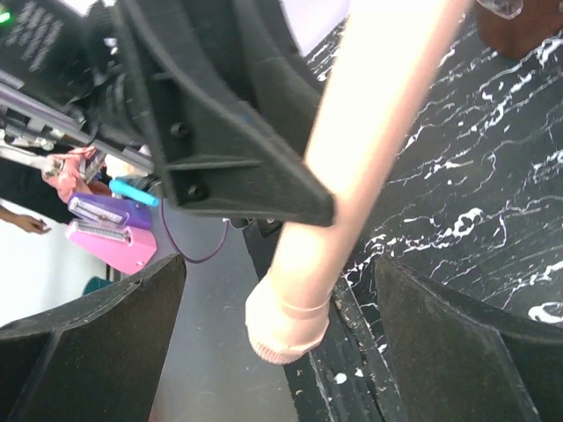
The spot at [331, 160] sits 12.2 cm from the camera.
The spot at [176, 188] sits 16.2 cm from the camera.
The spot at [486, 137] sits 45.3 cm from the camera.
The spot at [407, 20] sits 9.1 cm from the camera.
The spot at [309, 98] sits 16.0 cm from the camera.
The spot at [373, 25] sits 9.6 cm from the camera.
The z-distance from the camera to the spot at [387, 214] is 50.8 cm.
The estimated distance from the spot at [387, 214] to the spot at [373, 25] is 43.5 cm.
